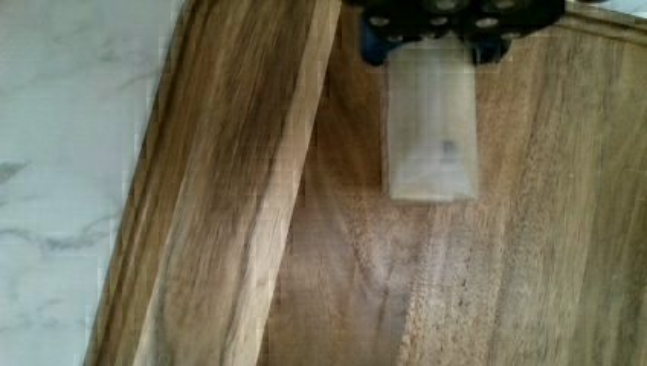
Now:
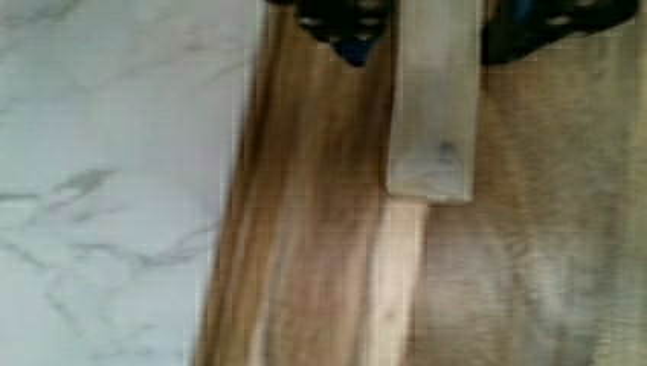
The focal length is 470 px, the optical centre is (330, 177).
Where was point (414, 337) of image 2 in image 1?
[279, 300]
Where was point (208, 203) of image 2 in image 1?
[113, 194]
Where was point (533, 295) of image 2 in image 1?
[367, 265]
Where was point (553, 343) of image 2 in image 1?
[378, 300]
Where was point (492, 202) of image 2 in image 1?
[341, 196]
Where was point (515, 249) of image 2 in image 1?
[356, 231]
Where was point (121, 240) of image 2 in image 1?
[31, 225]
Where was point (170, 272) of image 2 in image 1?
[76, 253]
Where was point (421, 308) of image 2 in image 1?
[286, 277]
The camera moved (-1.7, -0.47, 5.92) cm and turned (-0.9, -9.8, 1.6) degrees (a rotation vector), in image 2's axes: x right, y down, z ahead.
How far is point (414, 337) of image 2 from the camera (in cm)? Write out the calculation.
Match in image 1: (279, 300)
Lens distortion: small
Corrected for the turn = (279, 300) rotated by (0.9, 9.8, -1.6) degrees = (363, 292)
Disparity in x = 363 - 414 = -51 px
Pixels from centre = 363 - 330 = 33 px
Depth = (focal length · move right - pixels from centre · move ahead) / disparity = (470 · (-1.7) - 33 · 5.92) / (-51) = (-799 - 195.36) / (-51) = -994.36 / (-51) = 19.5 cm
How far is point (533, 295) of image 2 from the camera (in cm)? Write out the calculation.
Match in image 1: (367, 265)
Lens distortion: small
Corrected for the turn = (367, 265) rotated by (0.9, 9.8, -1.6) degrees = (452, 258)
Disparity in x = 452 - 533 = -81 px
Pixels from centre = 452 - 330 = 122 px
Depth = (focal length · move right - pixels from centre · move ahead) / disparity = (470 · (-1.7) - 122 · 5.92) / (-81) = (-799 - 722.24) / (-81) = -1521.24 / (-81) = 18.8 cm
